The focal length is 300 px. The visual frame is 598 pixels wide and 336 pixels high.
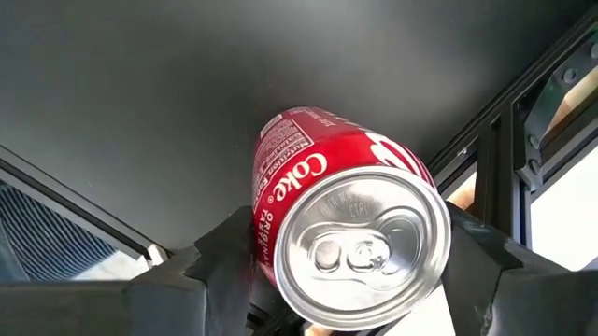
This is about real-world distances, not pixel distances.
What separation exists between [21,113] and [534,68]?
322mm

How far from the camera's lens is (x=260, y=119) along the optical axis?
19.4cm

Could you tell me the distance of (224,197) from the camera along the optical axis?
0.21 metres

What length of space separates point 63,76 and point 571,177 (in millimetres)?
353

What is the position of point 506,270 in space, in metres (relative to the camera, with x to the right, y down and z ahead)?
(0.042, 0.021, 0.063)

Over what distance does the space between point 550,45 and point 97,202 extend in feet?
1.04

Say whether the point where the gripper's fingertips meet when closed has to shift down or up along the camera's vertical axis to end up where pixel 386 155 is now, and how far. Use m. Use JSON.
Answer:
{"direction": "up", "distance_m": 0.022}

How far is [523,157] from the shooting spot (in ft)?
0.55

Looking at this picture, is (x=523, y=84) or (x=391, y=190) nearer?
(x=391, y=190)

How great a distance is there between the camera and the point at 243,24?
6.87 inches

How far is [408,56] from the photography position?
190 mm

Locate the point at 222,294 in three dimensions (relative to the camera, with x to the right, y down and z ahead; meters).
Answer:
(-0.019, 0.029, 0.070)

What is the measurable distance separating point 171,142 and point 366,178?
0.15 metres

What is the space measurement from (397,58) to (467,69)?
4.9 cm

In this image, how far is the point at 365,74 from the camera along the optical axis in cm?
19.1

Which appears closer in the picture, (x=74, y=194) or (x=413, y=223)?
(x=413, y=223)

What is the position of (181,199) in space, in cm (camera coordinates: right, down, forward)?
(-8.3, 2.1, 20.6)

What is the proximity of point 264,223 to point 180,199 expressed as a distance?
0.14 m

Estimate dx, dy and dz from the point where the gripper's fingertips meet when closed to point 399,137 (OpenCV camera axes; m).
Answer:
(0.055, -0.041, 0.099)

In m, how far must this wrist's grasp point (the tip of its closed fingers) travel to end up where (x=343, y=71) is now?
0.11

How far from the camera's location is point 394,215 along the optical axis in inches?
3.20

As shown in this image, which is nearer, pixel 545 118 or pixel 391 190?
pixel 391 190

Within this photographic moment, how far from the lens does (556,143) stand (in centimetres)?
21.7

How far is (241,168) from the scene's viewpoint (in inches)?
8.01

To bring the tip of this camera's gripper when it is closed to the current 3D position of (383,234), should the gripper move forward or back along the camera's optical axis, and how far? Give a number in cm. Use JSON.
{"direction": "back", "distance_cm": 2.7}
